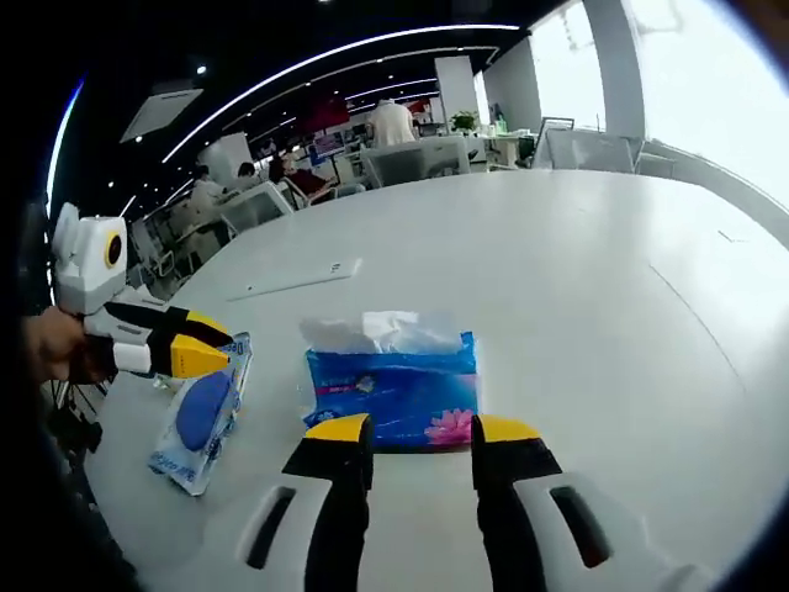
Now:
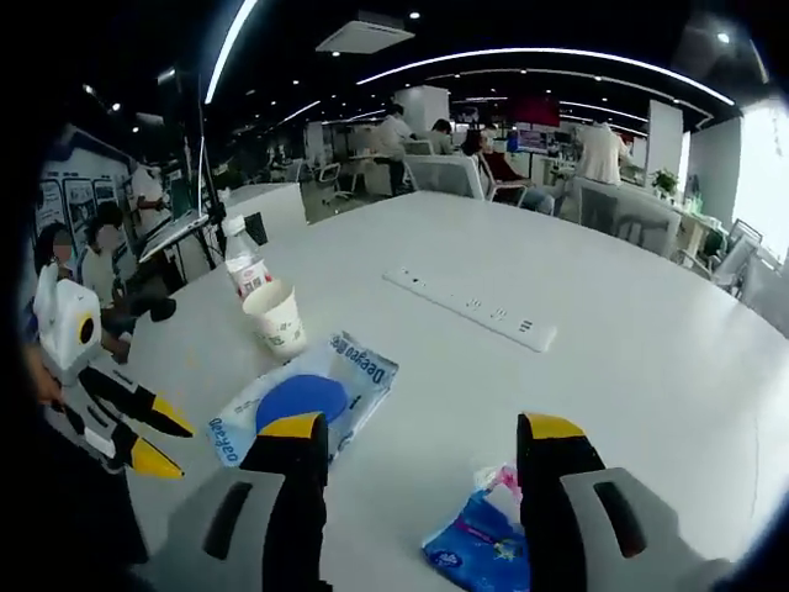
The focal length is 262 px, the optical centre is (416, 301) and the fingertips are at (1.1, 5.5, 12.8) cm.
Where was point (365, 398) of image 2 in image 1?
[238, 369]
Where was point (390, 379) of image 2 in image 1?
[247, 345]
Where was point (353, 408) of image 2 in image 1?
[233, 381]
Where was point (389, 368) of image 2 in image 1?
[244, 338]
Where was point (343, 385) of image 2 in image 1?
[222, 371]
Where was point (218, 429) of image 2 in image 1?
[161, 458]
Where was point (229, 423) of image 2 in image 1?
[163, 448]
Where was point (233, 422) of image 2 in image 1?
[165, 446]
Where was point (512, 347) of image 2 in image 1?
[328, 284]
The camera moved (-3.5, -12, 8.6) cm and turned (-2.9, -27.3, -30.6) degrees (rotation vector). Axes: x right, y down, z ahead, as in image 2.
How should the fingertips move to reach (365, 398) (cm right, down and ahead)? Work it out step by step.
In image 1: (238, 369)
Lens distortion: too large to triangulate
Depth by eye ≈ 25.3 cm
Right of the camera ≈ -5.3 cm
Down from the camera ≈ 10.0 cm
Offset = (right, down, depth) − fingertips = (-5.3, 10.0, 25.3) − (1.1, 5.5, 12.8) = (-6.4, 4.5, 12.5) cm
Is that point where the fingertips would close? no
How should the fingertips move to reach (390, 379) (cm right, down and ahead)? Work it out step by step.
In image 1: (247, 345)
Lens distortion: too large to triangulate
Depth by eye ≈ 26.6 cm
Right of the camera ≈ -2.8 cm
Down from the camera ≈ 8.2 cm
Offset = (right, down, depth) − fingertips = (-2.8, 8.2, 26.6) − (1.1, 5.5, 12.8) = (-3.9, 2.7, 13.8) cm
Is that point where the fingertips would close? no
